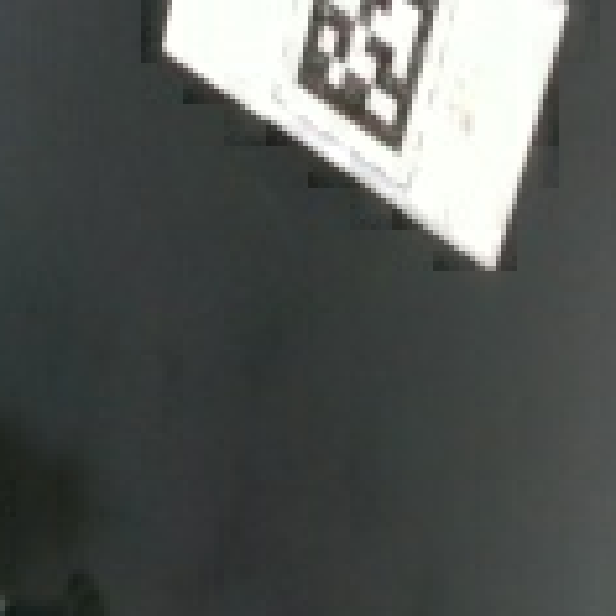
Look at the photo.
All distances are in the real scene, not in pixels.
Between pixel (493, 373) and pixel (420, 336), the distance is 2 cm.
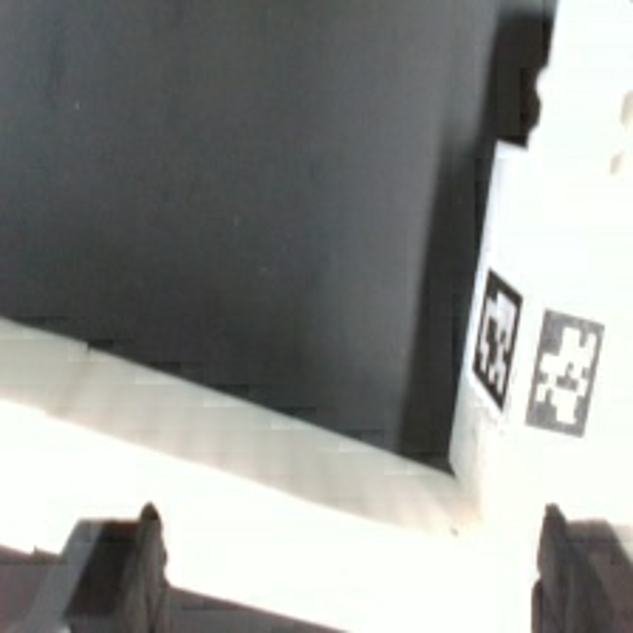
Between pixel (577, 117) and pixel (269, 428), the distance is 10 cm.
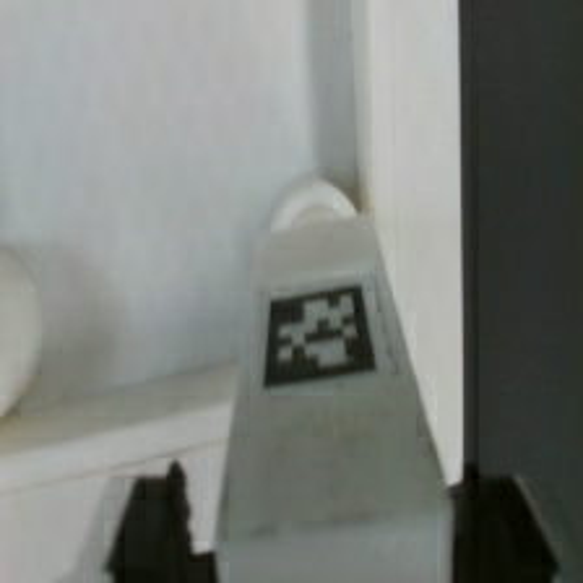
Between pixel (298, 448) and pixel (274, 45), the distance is 10 cm.
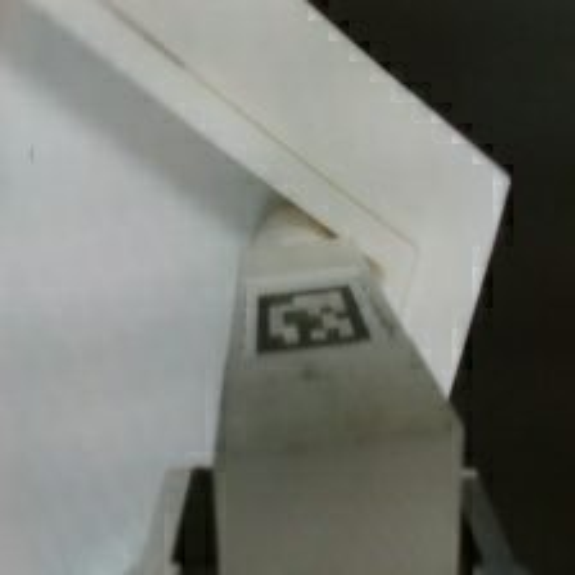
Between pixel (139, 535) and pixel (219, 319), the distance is 5 cm.
